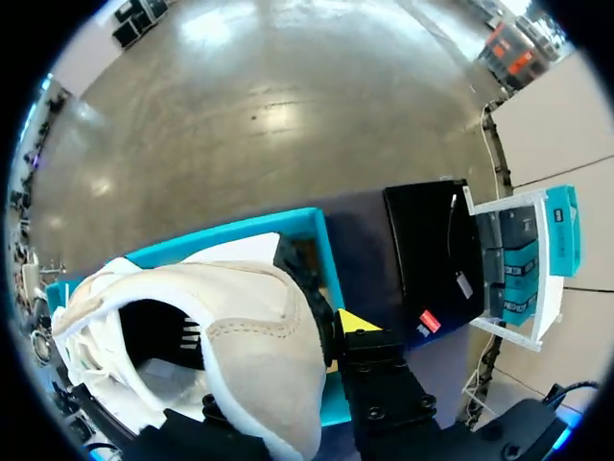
Q: Depth reading at the spot at pixel x=422, y=109?
A) 1293 mm B) 2283 mm C) 4032 mm D) 7121 mm
A: A) 1293 mm
Q: Say the depth of the spot at pixel x=382, y=91.
A) 10784 mm B) 5288 mm C) 2593 mm D) 1271 mm
A: D) 1271 mm
Q: Find the depth of the spot at pixel x=376, y=242.
A) 166 mm B) 356 mm
A: B) 356 mm
